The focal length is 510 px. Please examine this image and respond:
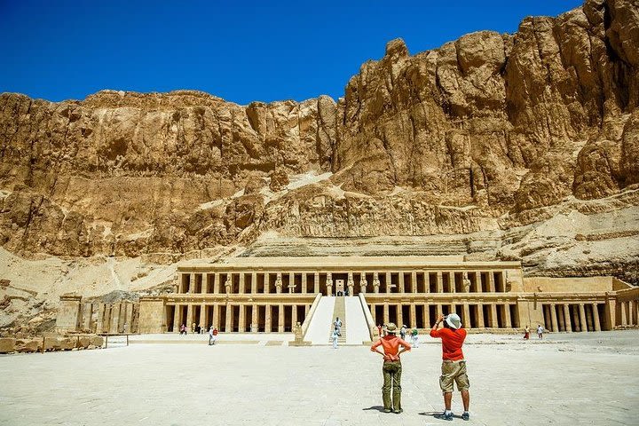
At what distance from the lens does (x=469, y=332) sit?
4959 centimetres

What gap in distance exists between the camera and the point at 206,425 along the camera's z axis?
344 inches

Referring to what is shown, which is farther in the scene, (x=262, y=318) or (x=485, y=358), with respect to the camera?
(x=262, y=318)

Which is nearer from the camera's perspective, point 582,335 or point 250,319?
point 582,335

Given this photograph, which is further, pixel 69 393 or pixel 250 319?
pixel 250 319

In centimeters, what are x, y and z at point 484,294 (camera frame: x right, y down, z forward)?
(1717, 847, 5319)

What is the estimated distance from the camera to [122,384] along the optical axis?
45.2 feet

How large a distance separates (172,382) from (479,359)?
1372cm

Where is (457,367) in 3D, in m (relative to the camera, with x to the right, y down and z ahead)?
(2.65, 2.97, 9.80)

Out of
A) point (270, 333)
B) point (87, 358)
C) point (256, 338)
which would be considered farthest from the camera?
point (270, 333)

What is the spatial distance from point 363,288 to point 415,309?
6758 mm

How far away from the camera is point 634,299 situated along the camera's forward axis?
1885 inches

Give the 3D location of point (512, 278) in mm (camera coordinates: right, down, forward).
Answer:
(21759, 7353, 57500)

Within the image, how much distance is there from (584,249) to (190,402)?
63.1 m

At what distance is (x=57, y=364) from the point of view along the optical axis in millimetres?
19703

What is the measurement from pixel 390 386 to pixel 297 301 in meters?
44.9

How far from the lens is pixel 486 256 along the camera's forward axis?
74.1 metres

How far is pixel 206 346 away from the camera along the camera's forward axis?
3278 centimetres

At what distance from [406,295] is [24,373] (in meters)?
41.5

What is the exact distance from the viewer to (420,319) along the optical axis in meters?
57.4

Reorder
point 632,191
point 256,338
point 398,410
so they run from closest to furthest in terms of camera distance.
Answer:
1. point 398,410
2. point 256,338
3. point 632,191

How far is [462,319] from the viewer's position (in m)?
52.8

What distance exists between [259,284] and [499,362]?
4636 cm
